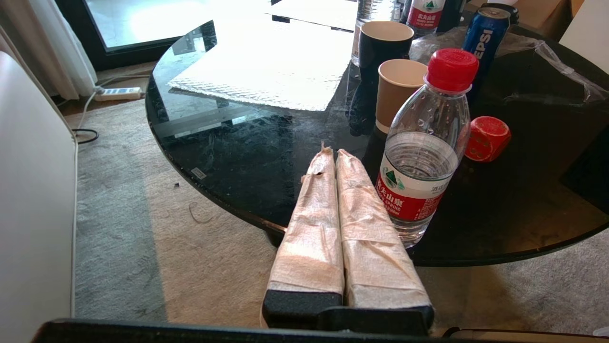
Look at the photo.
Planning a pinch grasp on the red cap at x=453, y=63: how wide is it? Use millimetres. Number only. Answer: 31
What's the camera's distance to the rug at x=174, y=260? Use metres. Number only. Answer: 0.820
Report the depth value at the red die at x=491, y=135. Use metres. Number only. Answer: 0.415
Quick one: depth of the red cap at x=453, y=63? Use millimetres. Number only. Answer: 205
